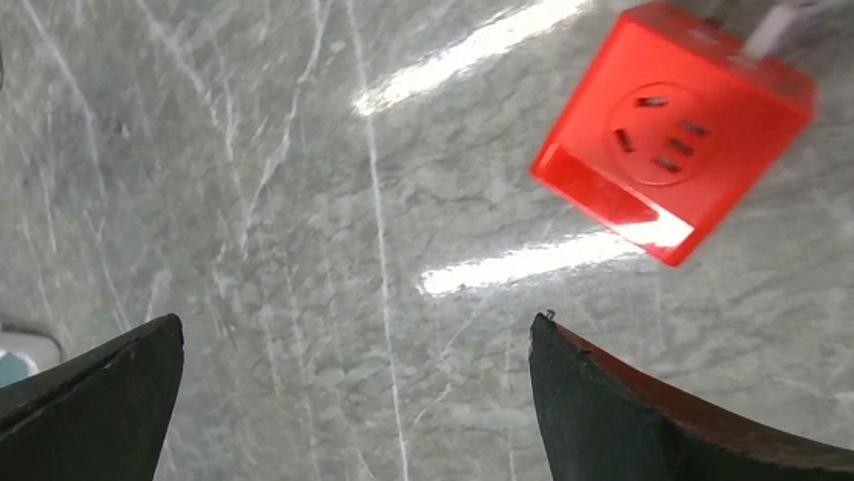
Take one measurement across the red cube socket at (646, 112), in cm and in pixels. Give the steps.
Actual size ≈ 5.8 cm
Edges: (585, 74), (756, 182)
Size in the image = √((756 - 585)² + (182 - 74)²) = 202 px
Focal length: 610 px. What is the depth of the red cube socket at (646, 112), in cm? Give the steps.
Distance from the camera = focal length · actual size / size in the image = 610 · 5.8 / 202 = 17.5 cm
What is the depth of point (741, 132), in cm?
16.6
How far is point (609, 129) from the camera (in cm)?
18.6
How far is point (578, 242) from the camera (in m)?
0.270
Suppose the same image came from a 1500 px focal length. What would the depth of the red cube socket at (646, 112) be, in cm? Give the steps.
Distance from the camera = focal length · actual size / size in the image = 1500 · 5.8 / 202 = 43.1 cm
